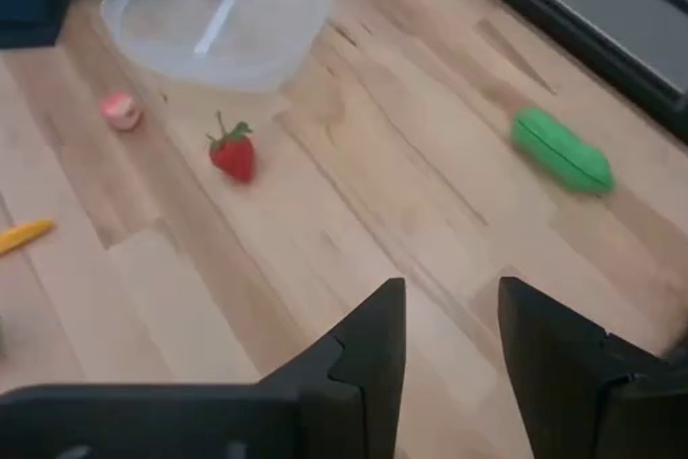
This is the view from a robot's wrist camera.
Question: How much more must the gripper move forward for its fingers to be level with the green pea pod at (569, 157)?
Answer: It's 8.9 in.

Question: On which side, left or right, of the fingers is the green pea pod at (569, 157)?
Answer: right

